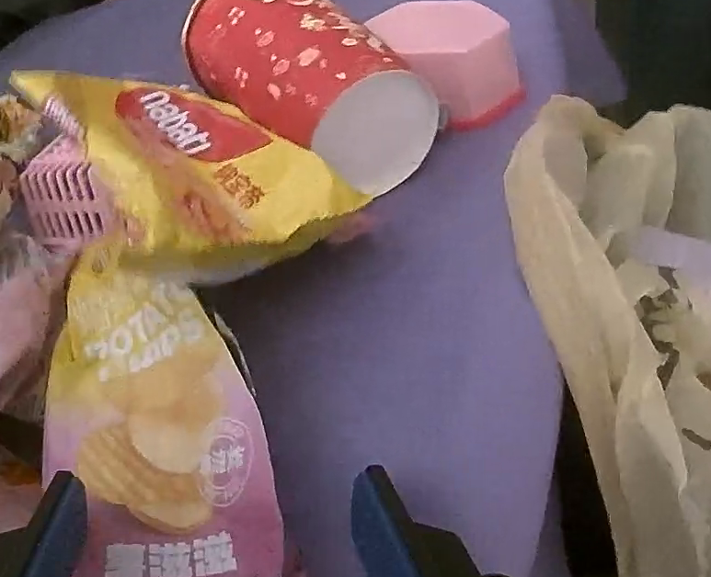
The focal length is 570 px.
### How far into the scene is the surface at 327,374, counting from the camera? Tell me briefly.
Roughly 15.2 centimetres.

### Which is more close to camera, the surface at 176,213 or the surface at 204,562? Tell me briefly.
Should be the surface at 204,562.

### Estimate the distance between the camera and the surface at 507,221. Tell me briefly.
It's about 18.0 centimetres away.

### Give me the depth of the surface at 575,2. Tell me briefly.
Roughly 39.6 centimetres.

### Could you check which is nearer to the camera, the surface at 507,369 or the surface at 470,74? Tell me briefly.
It looks like the surface at 507,369 is nearer.

